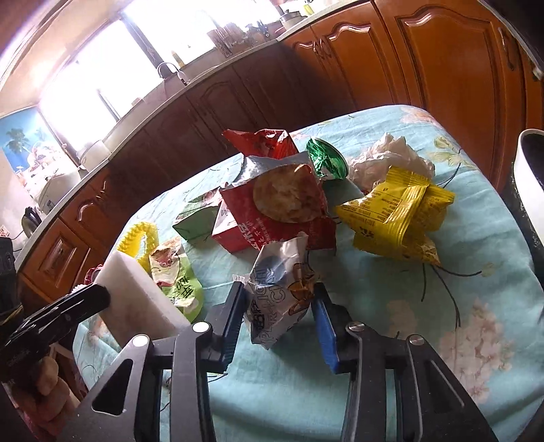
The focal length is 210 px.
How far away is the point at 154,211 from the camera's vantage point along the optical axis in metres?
0.445

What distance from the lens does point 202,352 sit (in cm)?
6.7

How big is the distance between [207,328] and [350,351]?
56 mm

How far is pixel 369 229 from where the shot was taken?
0.096 meters

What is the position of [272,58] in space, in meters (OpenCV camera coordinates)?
(-0.028, -1.083, 0.969)

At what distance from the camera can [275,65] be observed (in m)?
1.002

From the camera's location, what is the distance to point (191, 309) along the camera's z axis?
15.6cm

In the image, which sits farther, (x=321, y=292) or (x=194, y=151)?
(x=194, y=151)

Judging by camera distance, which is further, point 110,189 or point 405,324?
point 110,189

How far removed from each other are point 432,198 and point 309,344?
0.108 meters

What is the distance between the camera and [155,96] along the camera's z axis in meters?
1.228

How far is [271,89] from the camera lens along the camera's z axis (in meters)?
1.104

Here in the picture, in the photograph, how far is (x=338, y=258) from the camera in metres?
0.141

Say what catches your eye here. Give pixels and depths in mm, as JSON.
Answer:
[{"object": "yellow wrapper", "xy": [398, 218], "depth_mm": 87}, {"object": "red biscuit bag", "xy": [286, 211], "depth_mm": 130}, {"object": "crumpled white snack wrapper", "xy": [282, 289], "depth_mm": 103}]

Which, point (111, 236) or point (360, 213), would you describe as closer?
point (360, 213)

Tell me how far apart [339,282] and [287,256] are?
0.147 ft

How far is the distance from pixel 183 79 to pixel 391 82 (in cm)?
143.5

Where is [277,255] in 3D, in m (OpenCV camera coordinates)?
(0.000, 0.012, 0.114)
